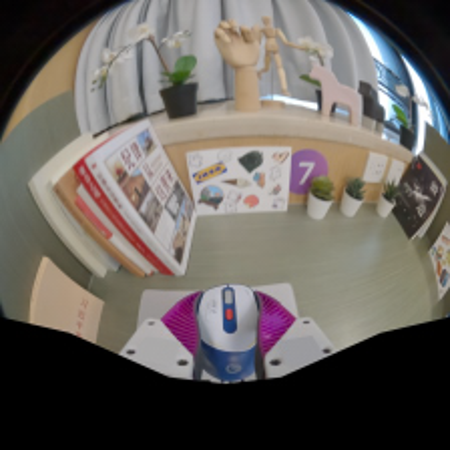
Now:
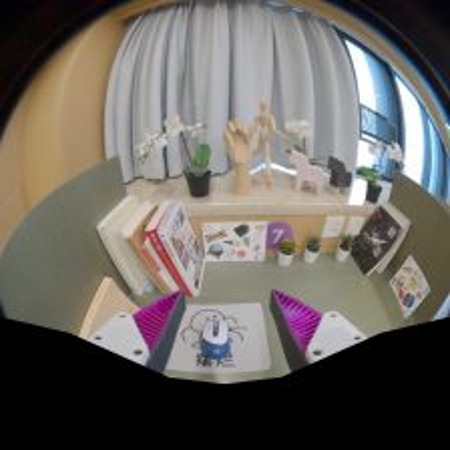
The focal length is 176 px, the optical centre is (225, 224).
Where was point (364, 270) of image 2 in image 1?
[409, 232]
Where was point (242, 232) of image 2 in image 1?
[251, 164]
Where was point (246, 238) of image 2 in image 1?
[258, 173]
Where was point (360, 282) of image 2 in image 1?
[405, 248]
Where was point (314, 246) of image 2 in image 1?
[357, 191]
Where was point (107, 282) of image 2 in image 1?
[44, 263]
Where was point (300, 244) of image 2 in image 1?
[337, 187]
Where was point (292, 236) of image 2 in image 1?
[326, 173]
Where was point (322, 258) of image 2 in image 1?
[363, 211]
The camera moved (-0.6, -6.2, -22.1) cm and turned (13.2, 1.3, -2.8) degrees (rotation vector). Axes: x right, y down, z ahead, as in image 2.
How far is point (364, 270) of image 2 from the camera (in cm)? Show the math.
In image 1: (409, 232)
Lens distortion: too large to triangulate
Estimated depth ≈ 49.5 cm
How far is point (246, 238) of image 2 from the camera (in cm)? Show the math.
In image 1: (258, 173)
Lens distortion: small
Without the rotation = (258, 173) rotated by (-13.2, -1.3, 2.8) degrees = (254, 216)
Parallax in y = 216 − 238 = -22 px
Pixels from centre = 216 − 224 = -8 px
Depth = (focal length × move down − pixels from centre × move ahead) / parallax = (176 × (-6.2) − (-8) × (-22.1)) / (-22) = (-1091.2 − 176.8) / (-22) = -1268 / (-22) = 57.6 cm
